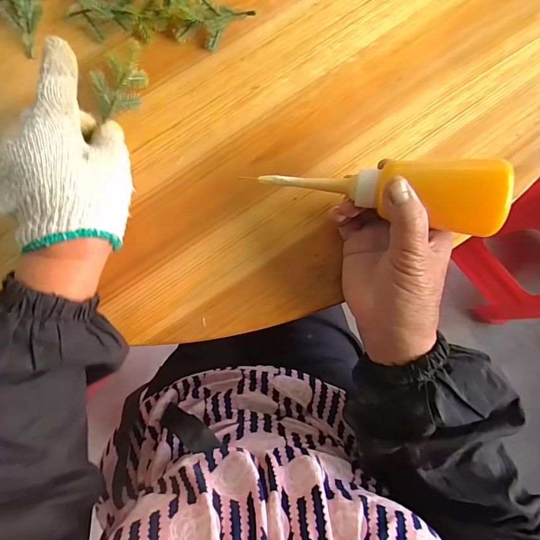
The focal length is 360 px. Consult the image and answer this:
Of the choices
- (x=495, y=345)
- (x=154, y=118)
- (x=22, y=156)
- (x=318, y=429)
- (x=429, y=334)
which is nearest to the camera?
(x=22, y=156)

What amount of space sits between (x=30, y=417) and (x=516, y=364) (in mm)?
1332

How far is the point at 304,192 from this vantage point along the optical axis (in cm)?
33.8

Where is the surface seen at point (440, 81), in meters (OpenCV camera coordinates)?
(0.167, -0.186, 0.356)

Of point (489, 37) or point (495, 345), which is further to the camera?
point (495, 345)

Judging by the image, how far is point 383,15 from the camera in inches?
14.10

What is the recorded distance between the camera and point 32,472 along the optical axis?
0.814 feet

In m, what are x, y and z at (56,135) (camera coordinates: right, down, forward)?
(-0.150, -0.095, 0.248)

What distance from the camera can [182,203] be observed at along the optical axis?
33.1 cm

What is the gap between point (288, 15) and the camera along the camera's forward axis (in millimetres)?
353

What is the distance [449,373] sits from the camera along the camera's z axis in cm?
28.9

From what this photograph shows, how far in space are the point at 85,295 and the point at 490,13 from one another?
18.45 inches

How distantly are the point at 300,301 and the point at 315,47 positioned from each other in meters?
0.248

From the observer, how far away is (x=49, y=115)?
250 millimetres

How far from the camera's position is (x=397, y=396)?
29.5 centimetres

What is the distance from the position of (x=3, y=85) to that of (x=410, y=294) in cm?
41.4

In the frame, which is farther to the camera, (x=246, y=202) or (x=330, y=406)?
(x=330, y=406)

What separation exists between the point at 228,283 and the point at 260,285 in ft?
0.095

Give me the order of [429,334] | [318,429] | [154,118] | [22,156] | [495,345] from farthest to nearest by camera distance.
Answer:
[495,345] > [318,429] > [154,118] > [429,334] > [22,156]

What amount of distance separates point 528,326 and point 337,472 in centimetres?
101.3

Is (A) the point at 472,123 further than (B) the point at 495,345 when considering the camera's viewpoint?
No

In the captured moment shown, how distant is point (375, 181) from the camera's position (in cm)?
27.0

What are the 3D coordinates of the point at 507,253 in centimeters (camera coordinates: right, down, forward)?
(78.2, -5.8, 122.2)
